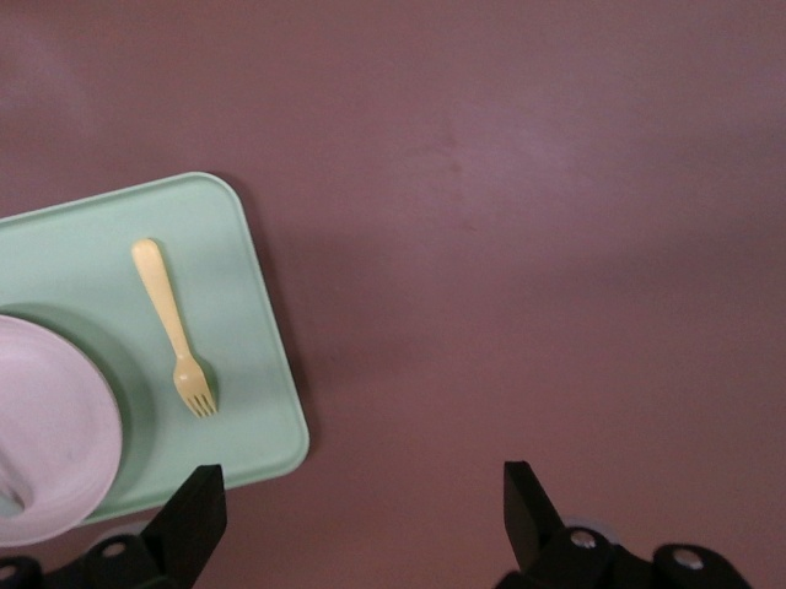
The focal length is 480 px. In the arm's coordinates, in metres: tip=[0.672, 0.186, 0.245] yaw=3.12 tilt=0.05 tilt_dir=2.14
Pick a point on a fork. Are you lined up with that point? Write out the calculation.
Fork: pixel (173, 324)
Spot straight below the gripper: (372, 320)
Offset right in the picture ≈ -0.165 m
Offset up in the picture ≈ 0.001 m
Picture right, in the arm's axes = (cos(yaw), sin(yaw)) = (cos(3.12), sin(3.12)) = (-1.000, 0.022)
Picture up, in the arm's axes = (-sin(yaw), cos(yaw)) = (-0.022, -1.000)
Move = offset right · picture right + offset up · picture up = -0.165 · (-1.000, 0.022) + 0.001 · (-0.022, -1.000) = (0.165, -0.005) m
Target = tip + move = (0.672, 0.186) + (0.165, -0.005) = (0.837, 0.181) m
Length of the move = √(0.165² + (-0.005)²) = 0.165 m
Lined up (within 0.02 m)? 0.165 ≥ 0.02, so no
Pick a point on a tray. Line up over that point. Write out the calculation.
Tray: pixel (247, 308)
Spot straight below the gripper: (372, 320)
Offset right in the picture ≈ -0.104 m
Offset up in the picture ≈ 0.014 m
Picture right, in the arm's axes = (cos(yaw), sin(yaw)) = (cos(3.12), sin(3.12)) = (-1.000, 0.022)
Picture up, in the arm's axes = (-sin(yaw), cos(yaw)) = (-0.022, -1.000)
Move = offset right · picture right + offset up · picture up = -0.104 · (-1.000, 0.022) + 0.014 · (-0.022, -1.000) = (0.104, -0.016) m
Target = tip + move = (0.672, 0.186) + (0.104, -0.016) = (0.776, 0.170) m
Length of the move = √(0.104² + (-0.016)²) = 0.105 m
Lined up before the move (within 0.02 m)? 0.105 ≥ 0.02, so no
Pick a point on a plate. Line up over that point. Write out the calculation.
Plate: pixel (49, 430)
Spot straight below the gripper: (372, 320)
Offset right in the picture ≈ -0.278 m
Offset up in the picture ≈ -0.088 m
Picture right, in the arm's axes = (cos(yaw), sin(yaw)) = (cos(3.12), sin(3.12)) = (-1.000, 0.022)
Picture up, in the arm's axes = (-sin(yaw), cos(yaw)) = (-0.022, -1.000)
Move = offset right · picture right + offset up · picture up = -0.278 · (-1.000, 0.022) + (-0.088) · (-0.022, -1.000) = (0.280, 0.082) m
Target = tip + move = (0.672, 0.186) + (0.280, 0.082) = (0.952, 0.268) m
Length of the move = √(0.280² + 0.082²) = 0.292 m
Lined up before the move (within 0.02 m)? 0.292 ≥ 0.02, so no
